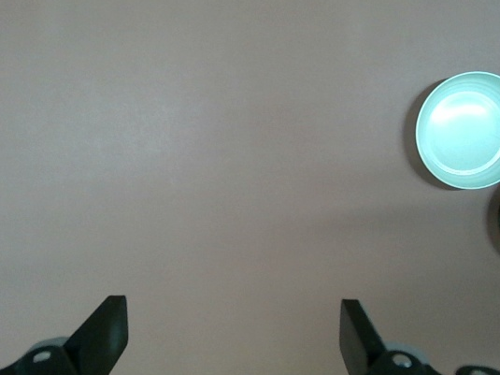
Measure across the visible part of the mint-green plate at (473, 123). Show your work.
Physical size ≈ 19.6 cm
Edge pixels: (473, 72), (473, 188)
Size in the image = 188 − 72 = 116 px
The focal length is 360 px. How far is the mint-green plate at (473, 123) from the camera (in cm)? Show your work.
Distance from the camera = focal length × physical size / size in the image = 360 × 19.6 / 116 = 60.8 cm
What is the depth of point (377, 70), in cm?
62.4
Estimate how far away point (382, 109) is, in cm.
63.0
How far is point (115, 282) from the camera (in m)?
0.661
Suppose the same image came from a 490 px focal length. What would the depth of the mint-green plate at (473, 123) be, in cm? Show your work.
Distance from the camera = focal length × physical size / size in the image = 490 × 19.6 / 116 = 82.8 cm
